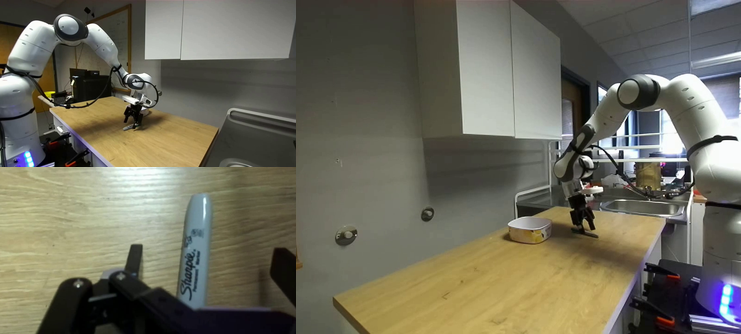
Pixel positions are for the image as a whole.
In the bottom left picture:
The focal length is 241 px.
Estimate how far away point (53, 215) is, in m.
0.170
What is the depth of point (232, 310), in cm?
9.6
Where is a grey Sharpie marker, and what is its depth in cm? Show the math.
Pixel: (195, 251)
Opposite edges: (181, 249), (209, 252)
Size in the image = √((209 − 181)² + (252 − 249)²) = 28 px
True size ≈ 1.9 cm
Distance = focal length × true size / size in the image = 241 × 1.9 / 28 = 16.4 cm
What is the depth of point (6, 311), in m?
0.164
